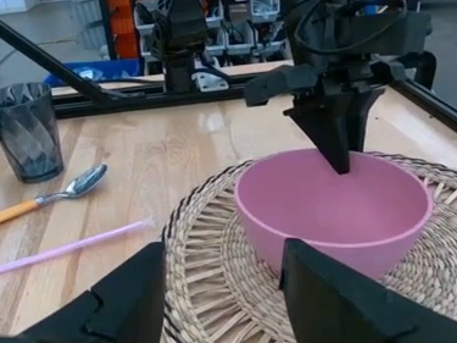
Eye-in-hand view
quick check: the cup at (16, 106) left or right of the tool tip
left
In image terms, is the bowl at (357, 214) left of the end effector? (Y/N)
N
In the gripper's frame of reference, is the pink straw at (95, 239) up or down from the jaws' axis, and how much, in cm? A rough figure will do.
14 down
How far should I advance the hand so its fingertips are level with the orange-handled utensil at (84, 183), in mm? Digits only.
365
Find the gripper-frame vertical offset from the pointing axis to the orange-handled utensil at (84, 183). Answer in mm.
112 down
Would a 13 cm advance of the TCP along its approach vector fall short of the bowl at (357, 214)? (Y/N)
Y
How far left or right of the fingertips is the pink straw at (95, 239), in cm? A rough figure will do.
10 to the left
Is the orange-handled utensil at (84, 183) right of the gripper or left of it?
left
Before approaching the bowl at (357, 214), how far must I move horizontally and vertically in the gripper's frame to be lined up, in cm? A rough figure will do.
15 to the right, then 9 down
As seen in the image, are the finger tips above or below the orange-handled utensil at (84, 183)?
below
